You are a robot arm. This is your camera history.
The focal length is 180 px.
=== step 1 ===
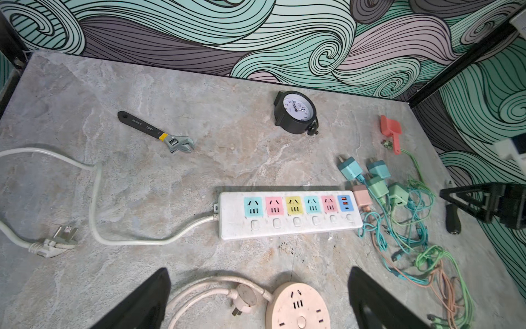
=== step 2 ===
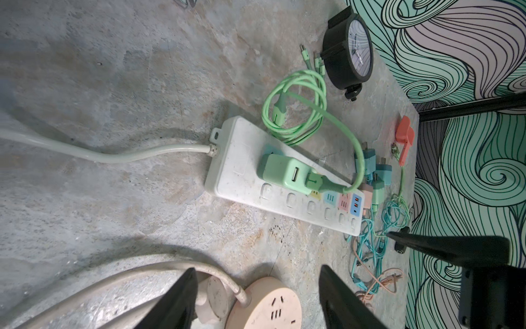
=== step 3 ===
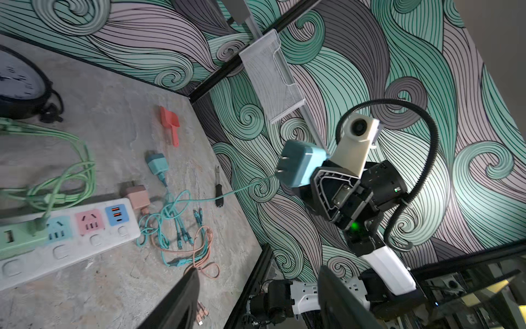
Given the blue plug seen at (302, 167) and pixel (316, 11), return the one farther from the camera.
pixel (316, 11)
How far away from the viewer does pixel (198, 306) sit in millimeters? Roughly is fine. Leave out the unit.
428
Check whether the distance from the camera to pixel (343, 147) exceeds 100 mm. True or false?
true
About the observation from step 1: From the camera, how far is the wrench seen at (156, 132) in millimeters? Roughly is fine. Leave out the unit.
369
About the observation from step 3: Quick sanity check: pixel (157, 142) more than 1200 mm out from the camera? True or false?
false
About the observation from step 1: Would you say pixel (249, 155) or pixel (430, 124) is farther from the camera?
pixel (430, 124)
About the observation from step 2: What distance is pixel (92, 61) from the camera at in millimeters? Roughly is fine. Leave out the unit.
141
